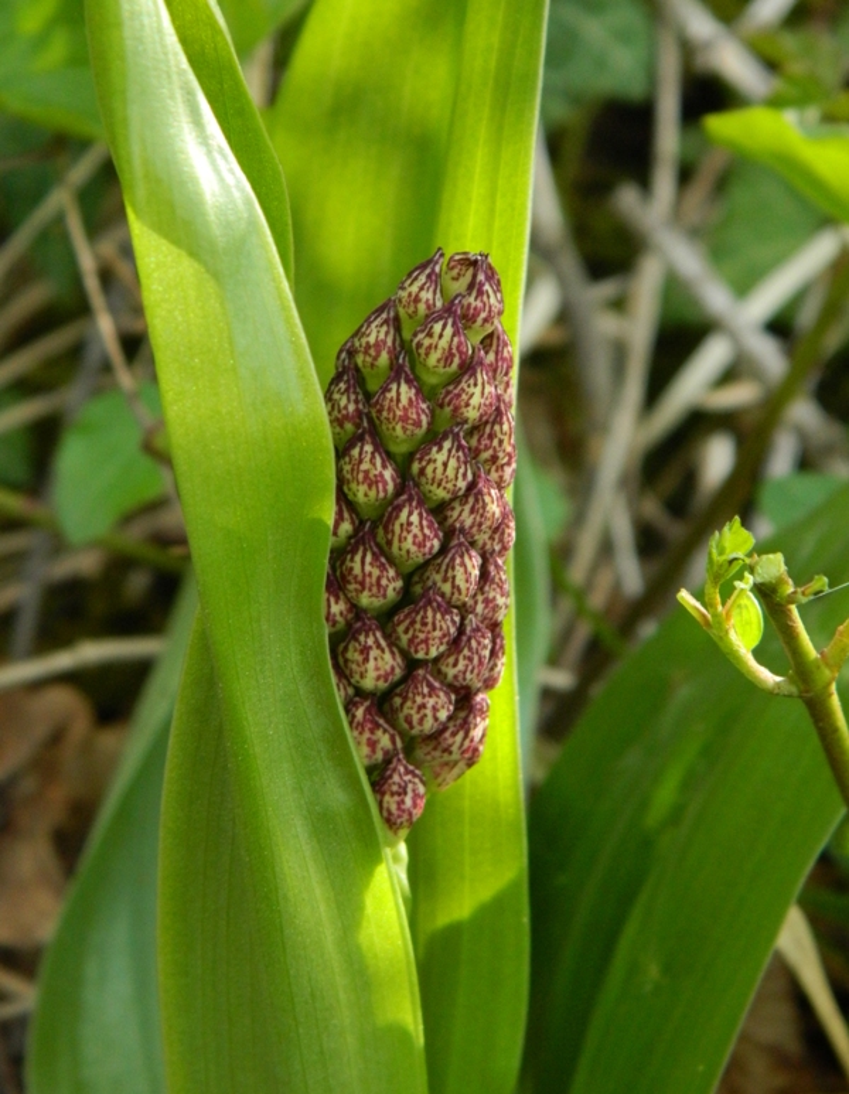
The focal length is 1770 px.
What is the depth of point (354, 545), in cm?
17.8
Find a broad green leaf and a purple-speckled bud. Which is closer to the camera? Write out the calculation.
Broad green leaf: at (105, 466), depth ≈ 29.3 cm
Purple-speckled bud: at (401, 409), depth ≈ 17.3 cm
Depths: 17.3 < 29.3
Answer: purple-speckled bud
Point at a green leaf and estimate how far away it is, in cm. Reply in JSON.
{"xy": [112, 920], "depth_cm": 25.1}
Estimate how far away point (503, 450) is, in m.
0.178
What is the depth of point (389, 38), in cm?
20.1
